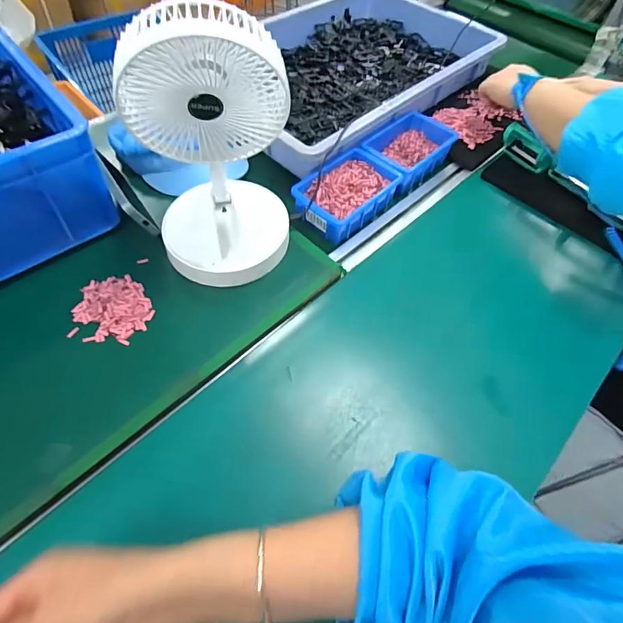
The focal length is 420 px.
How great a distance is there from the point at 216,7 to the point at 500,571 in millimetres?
462

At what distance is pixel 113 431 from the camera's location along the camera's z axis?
42.9cm

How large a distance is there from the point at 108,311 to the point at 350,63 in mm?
689

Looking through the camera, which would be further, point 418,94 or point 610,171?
point 418,94

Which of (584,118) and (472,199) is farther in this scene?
(472,199)

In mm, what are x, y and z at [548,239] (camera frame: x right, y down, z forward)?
(358, -111, 627)

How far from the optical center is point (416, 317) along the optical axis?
54.1 cm

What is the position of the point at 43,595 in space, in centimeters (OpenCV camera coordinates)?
(-17.3, 18.0, 30.2)

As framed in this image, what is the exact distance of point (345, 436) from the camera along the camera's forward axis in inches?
17.67

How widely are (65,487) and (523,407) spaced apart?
0.462 metres

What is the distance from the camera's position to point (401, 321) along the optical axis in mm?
540

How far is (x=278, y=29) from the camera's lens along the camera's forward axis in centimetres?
85.5

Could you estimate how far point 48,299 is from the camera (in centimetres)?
48.9

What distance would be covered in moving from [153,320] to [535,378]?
44.7 centimetres

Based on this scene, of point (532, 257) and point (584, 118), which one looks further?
point (532, 257)

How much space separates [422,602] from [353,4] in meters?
1.095

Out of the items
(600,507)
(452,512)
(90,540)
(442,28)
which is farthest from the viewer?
(600,507)

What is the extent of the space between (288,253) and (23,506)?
366 mm

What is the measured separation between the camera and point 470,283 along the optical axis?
1.890ft

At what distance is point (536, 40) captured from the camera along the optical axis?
1.073 metres

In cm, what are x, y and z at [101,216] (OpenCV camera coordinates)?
(-26.8, -12.4, 53.4)

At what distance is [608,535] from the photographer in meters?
1.078

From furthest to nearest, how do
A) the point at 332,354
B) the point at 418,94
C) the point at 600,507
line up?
the point at 600,507, the point at 418,94, the point at 332,354
